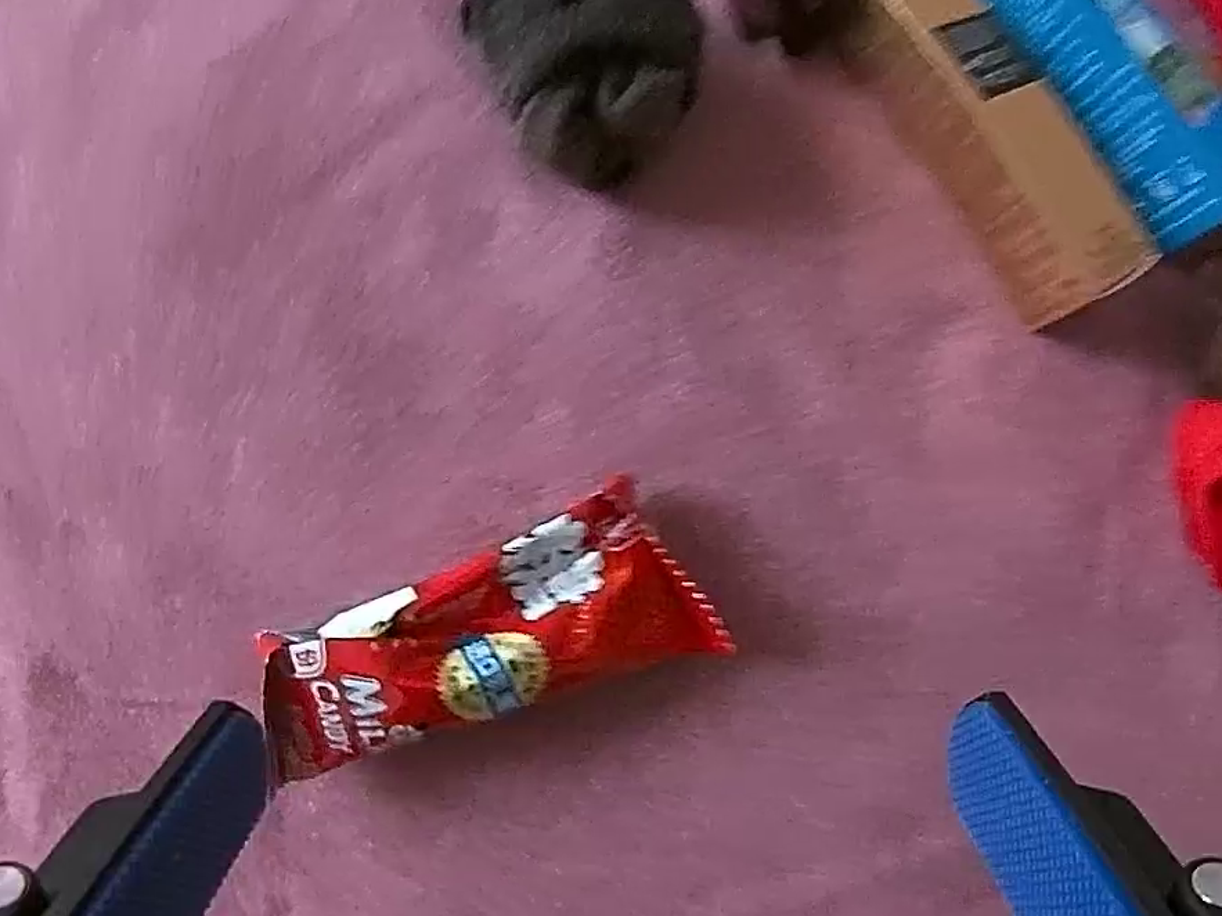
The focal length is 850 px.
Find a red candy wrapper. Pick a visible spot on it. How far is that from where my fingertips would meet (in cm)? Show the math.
Where the fingertips would meet: at (605, 690), depth: about 13.1 cm
Red candy wrapper: at (577, 598), depth: about 18.1 cm
Ahead = object depth - fingertip depth = 18.1 - 13.1 = 5.0 cm
Right of the fingertips: about -0.6 cm
Down from the fingertips: about -0.7 cm
Straight-line distance = sqrt(ahead^2 + right^2 + down^2) = sqrt(5.0^2 + (-0.6)^2 + (-0.7)^2) = 5.1 cm
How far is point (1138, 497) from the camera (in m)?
0.234
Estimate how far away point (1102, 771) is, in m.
0.218
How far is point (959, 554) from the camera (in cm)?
21.9
